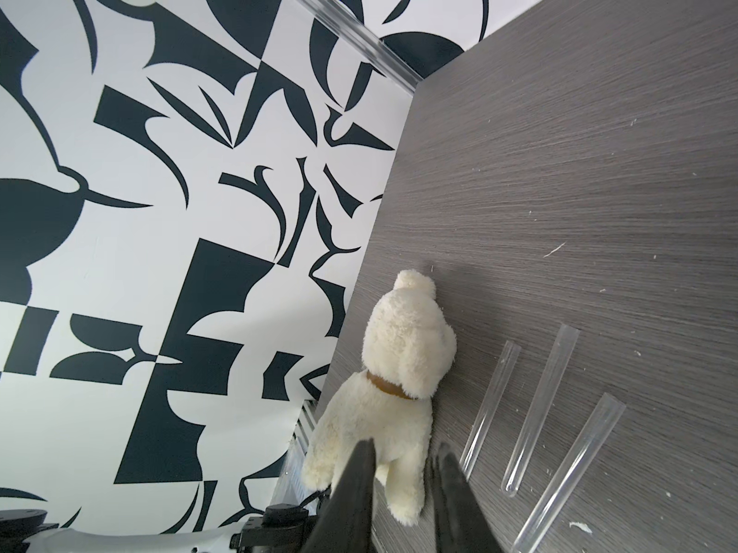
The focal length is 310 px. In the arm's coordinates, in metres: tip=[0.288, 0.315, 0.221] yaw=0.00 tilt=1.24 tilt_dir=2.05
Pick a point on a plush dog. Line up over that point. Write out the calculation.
Plush dog: pixel (380, 404)
Going straight down, the gripper lands at: (671, 470)
Offset right in the image: about -0.212 m
Offset up in the image: about 0.057 m
Image right, in the arm's axes = (cos(yaw), sin(yaw)) = (cos(0.00), sin(0.00)) = (1.000, 0.000)
Image up, in the arm's axes = (-sin(yaw), cos(yaw)) = (0.000, 1.000)
Move = offset right * image right + offset up * image up = -0.212 * (1.000, 0.000) + 0.057 * (0.000, 1.000) = (-0.212, 0.057) m
Target = tip + move = (0.288, 0.315) + (-0.212, 0.057) = (0.076, 0.372) m
Length of the move = sqrt((-0.212)^2 + 0.057^2) = 0.220 m
Already lined up (within 0.02 m)? 0.220 >= 0.02, so no
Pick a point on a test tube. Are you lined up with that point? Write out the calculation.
Test tube: pixel (568, 335)
Going straight down, the gripper lands at: (671, 470)
Offset right in the image: about -0.042 m
Offset up in the image: about 0.098 m
Image right, in the arm's axes = (cos(yaw), sin(yaw)) = (cos(0.00), sin(0.00)) = (1.000, 0.000)
Image up, in the arm's axes = (-sin(yaw), cos(yaw)) = (0.000, 1.000)
Move = offset right * image right + offset up * image up = -0.042 * (1.000, 0.000) + 0.098 * (0.000, 1.000) = (-0.042, 0.098) m
Target = tip + move = (0.288, 0.315) + (-0.042, 0.098) = (0.246, 0.413) m
Length of the move = sqrt((-0.042)^2 + 0.098^2) = 0.107 m
Lined up (within 0.02 m)? 0.107 >= 0.02, so no
